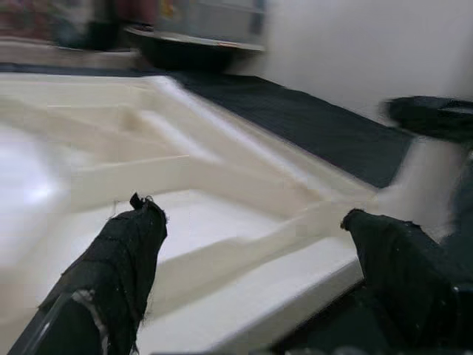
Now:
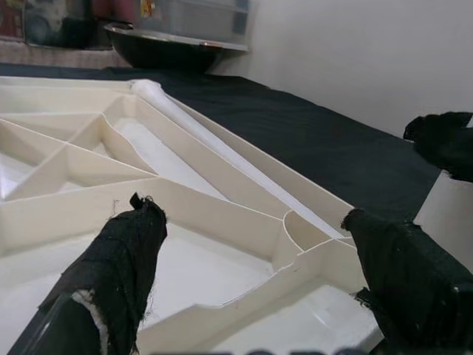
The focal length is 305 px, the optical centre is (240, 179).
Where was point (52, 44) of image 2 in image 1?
[78, 46]
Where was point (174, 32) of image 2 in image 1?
[192, 33]
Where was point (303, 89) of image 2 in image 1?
[318, 89]
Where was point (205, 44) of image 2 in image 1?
[222, 45]
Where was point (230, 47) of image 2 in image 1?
[247, 48]
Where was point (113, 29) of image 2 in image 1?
[134, 31]
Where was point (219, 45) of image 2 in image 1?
[235, 45]
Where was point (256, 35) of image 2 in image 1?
[272, 35]
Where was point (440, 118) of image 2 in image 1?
moved
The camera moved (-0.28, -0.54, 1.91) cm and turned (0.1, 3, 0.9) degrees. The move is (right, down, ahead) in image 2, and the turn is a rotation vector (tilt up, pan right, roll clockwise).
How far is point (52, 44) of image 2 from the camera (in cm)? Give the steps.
In image 1: (78, 46)
Lens distortion: small
With the camera's turn undone = (78, 46) rotated by (-0.1, -3, -0.9) degrees = (55, 45)
Disparity in x = 55 - 52 = 3 px, too small to triangulate
Depth by eye ≈ 89.4 cm
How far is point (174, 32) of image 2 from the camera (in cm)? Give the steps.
In image 1: (192, 33)
Lens distortion: small
With the camera's turn undone = (192, 33) rotated by (-0.1, -3, -0.9) degrees = (173, 33)
Disparity in x = 173 - 174 = -1 px, too small to triangulate
Depth by eye ≈ 78.6 cm
